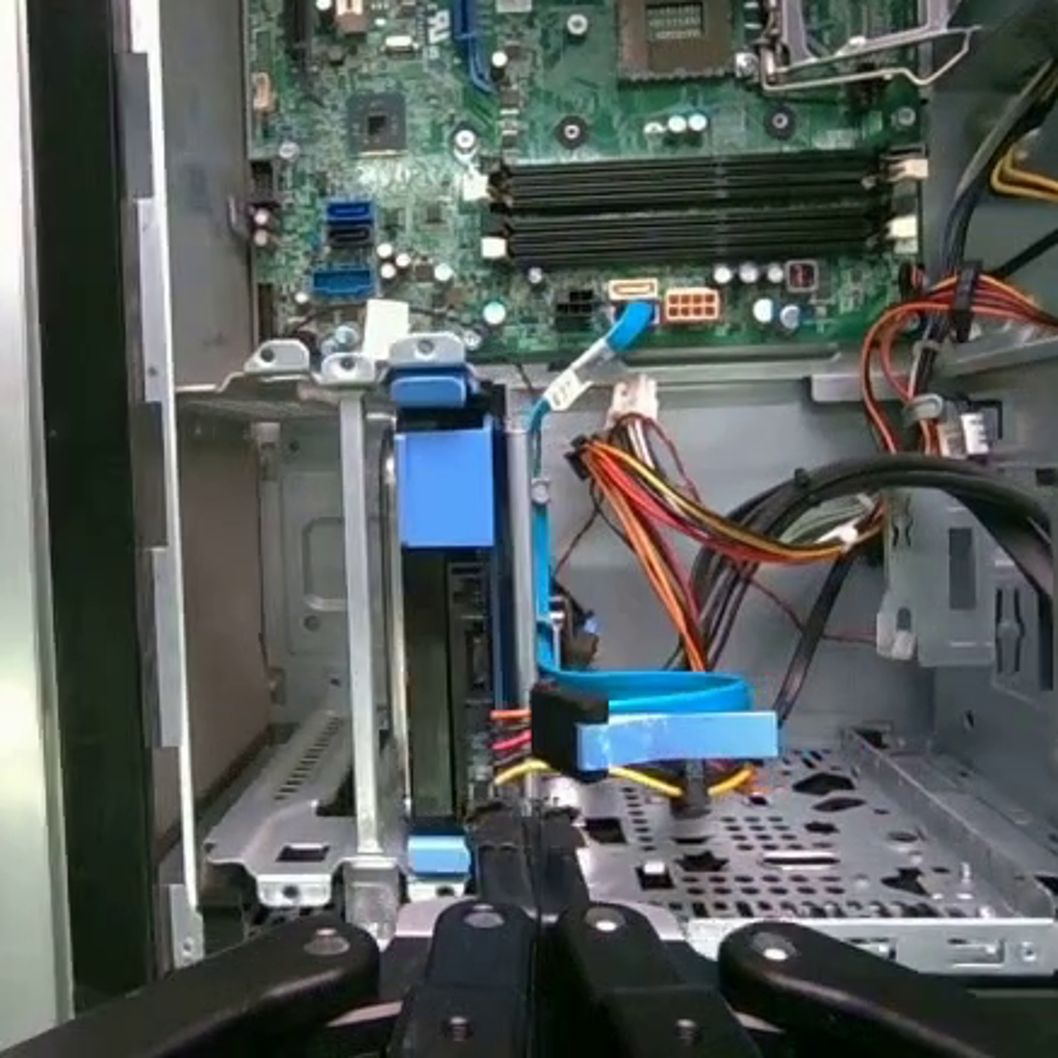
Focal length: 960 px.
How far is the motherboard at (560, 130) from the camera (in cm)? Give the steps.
Physical span ≈ 24.8 cm
Edge pixels: (252, 130), (921, 130)
Apparent span = 921 − 252 = 669 px
Distance from the camera = focal length × physical span ÷ apparent span = 960 × 24.8 ÷ 669 = 35.6 cm
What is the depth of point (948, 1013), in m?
0.097
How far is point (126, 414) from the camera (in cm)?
20.7
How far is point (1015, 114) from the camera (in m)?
0.330
